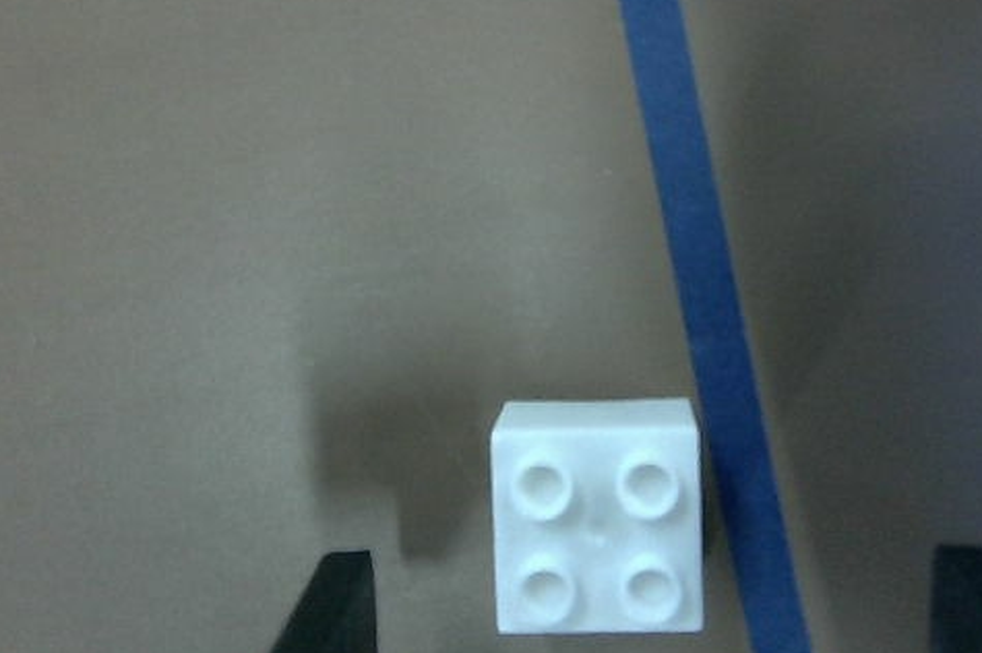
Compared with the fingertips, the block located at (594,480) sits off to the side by 11 millimetres left.
